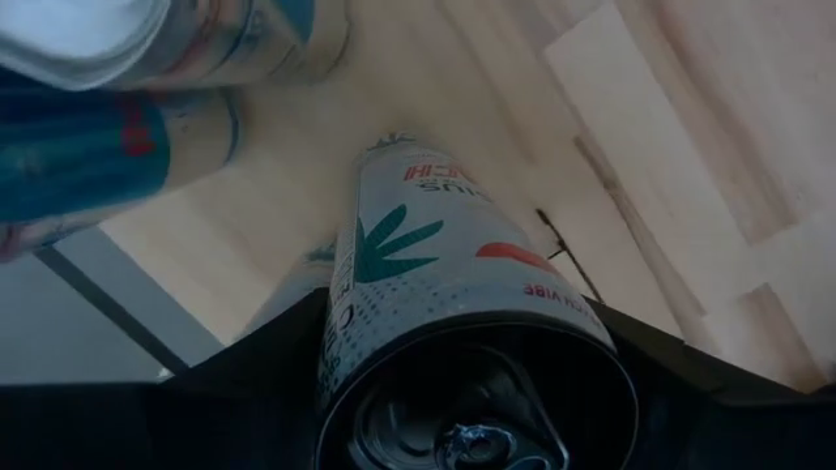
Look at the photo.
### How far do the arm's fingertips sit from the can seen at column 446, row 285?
40 millimeters in a straight line.

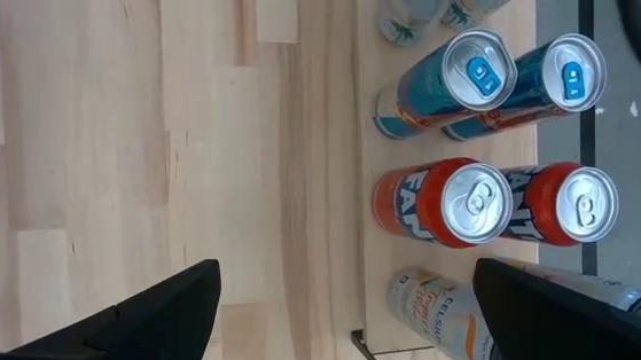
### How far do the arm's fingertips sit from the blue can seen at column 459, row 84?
176 millimeters in a straight line.

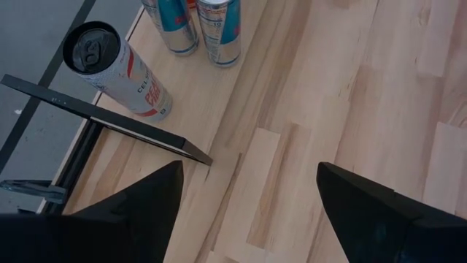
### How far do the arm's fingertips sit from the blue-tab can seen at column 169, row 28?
275 millimeters in a straight line.

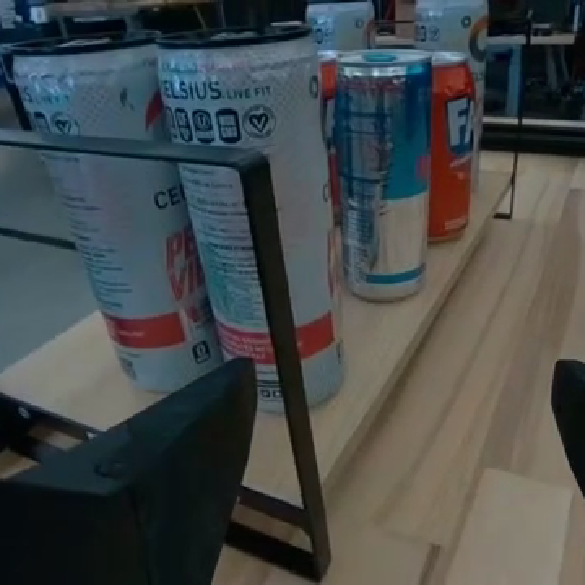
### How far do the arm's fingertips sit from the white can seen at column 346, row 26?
387 millimeters in a straight line.

